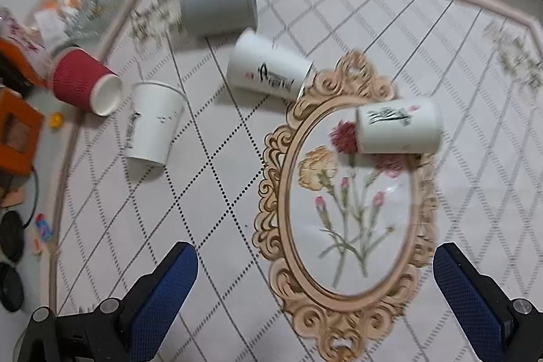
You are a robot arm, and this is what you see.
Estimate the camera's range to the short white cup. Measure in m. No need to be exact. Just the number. 0.29
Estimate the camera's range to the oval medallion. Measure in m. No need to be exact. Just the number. 0.32
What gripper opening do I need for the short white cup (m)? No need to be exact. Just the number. 0.06
